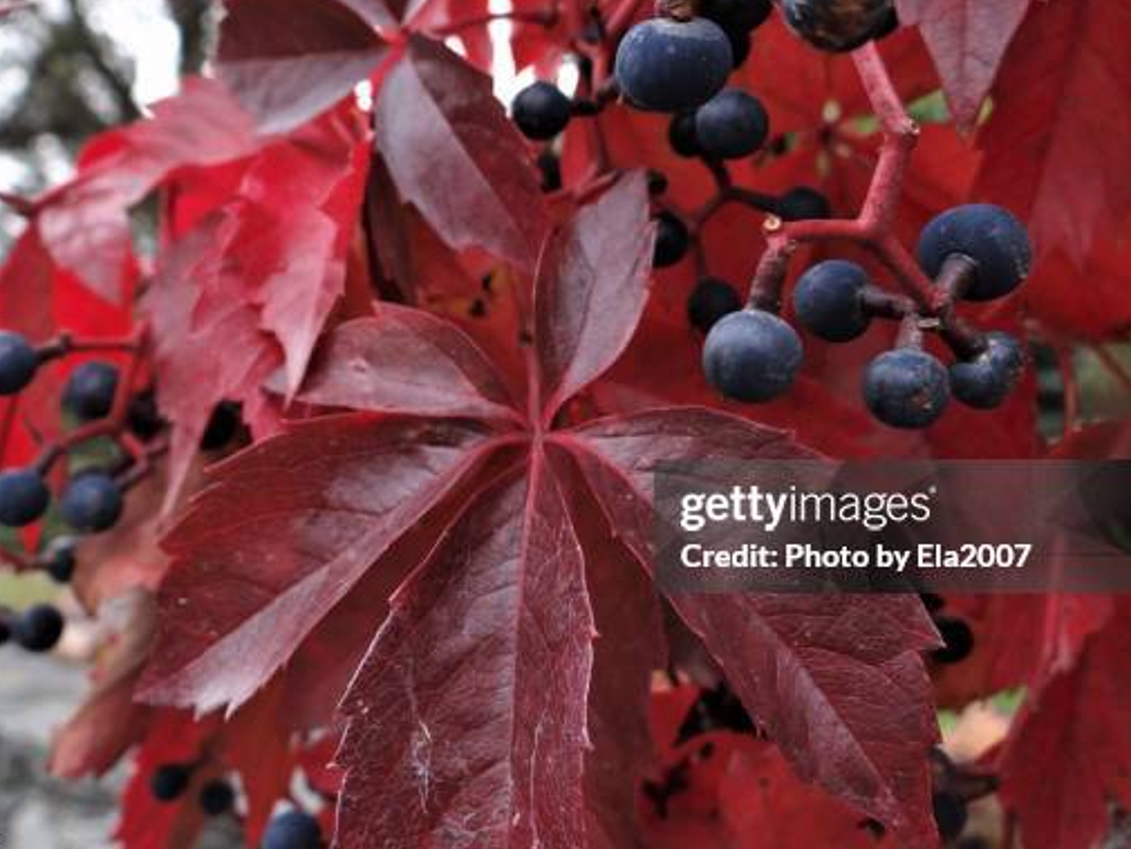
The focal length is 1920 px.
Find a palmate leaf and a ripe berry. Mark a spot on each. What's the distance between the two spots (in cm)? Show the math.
Palmate leaf: pixel (518, 588), depth ≈ 15.1 cm
Ripe berry: pixel (673, 63), depth ≈ 13.5 cm
Gap in the image plane ≈ 4.0 cm
Depth gap = 15.1 - 13.5 = 1.6 cm
Total distance = √(gap in the image plane² + depth gap²) = √(4.0² + 1.6²) = 4.3 cm
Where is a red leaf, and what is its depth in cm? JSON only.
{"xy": [789, 639], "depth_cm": 14.5}
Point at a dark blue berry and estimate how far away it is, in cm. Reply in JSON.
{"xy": [977, 245], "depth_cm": 13.8}
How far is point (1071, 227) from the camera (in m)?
0.17
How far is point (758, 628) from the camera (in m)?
0.14
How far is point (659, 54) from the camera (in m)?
0.14
